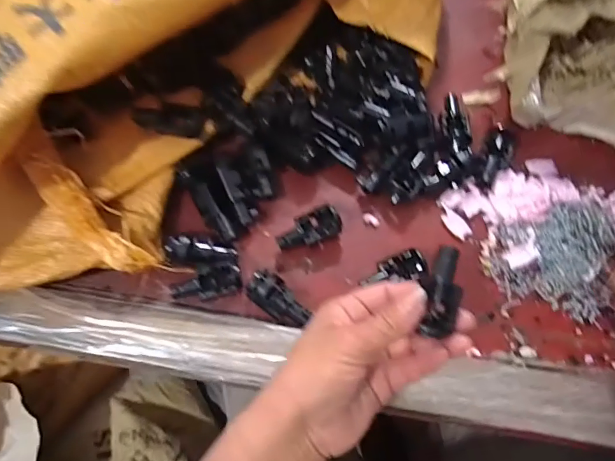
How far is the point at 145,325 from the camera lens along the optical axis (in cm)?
32.3

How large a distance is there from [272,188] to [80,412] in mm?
657

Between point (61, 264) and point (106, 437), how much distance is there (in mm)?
612

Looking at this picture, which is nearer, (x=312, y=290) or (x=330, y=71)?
(x=312, y=290)

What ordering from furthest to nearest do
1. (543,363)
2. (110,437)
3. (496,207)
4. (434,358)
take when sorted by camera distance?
1. (110,437)
2. (496,207)
3. (543,363)
4. (434,358)

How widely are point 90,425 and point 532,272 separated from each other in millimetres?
778

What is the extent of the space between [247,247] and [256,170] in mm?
65

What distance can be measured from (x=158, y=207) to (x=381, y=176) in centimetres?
18.3

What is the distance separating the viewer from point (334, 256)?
1.197ft

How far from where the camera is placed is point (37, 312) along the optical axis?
0.32 meters

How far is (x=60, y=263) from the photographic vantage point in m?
0.32

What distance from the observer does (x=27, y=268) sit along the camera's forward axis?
31.5 centimetres

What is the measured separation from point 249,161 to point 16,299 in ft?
0.67

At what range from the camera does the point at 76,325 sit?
12.58 inches

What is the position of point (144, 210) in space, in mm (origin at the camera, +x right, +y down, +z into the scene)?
(-128, -16, 345)

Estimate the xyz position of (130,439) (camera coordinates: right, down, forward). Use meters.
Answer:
(-0.288, 0.339, 0.716)

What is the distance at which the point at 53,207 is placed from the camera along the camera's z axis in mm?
326

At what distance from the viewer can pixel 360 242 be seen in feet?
1.21

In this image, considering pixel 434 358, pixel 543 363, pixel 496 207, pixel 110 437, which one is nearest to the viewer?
pixel 434 358

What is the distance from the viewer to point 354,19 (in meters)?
0.39

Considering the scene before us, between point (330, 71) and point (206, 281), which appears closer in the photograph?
point (206, 281)

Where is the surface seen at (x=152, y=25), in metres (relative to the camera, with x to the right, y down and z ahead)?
(-0.098, -0.130, 0.279)

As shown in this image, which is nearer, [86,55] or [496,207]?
[86,55]
